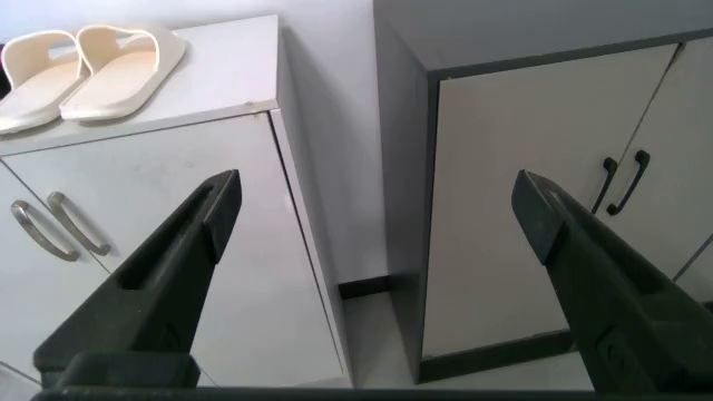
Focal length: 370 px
Of the two, the spot at 408,382 and the spot at 204,168, the one nearest the camera is the spot at 204,168.
In this image, the depth of the spot at 619,221 is roughly 593mm.
The direct distance between the spot at 154,221 and the spot at 619,221 works out to 689mm.
